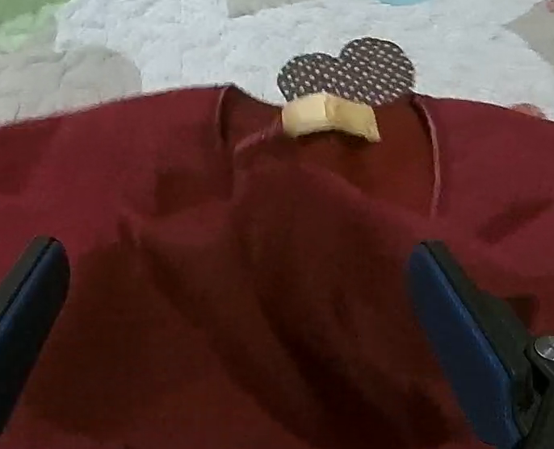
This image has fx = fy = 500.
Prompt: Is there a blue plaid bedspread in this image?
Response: No

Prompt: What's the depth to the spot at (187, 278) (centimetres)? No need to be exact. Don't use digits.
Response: Seventeen centimetres

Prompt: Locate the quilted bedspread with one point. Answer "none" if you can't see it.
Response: (164, 13)

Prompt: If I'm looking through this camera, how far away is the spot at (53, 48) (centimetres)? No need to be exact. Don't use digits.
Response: Twenty-four centimetres

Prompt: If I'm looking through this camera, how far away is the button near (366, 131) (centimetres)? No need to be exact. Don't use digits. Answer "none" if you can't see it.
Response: none

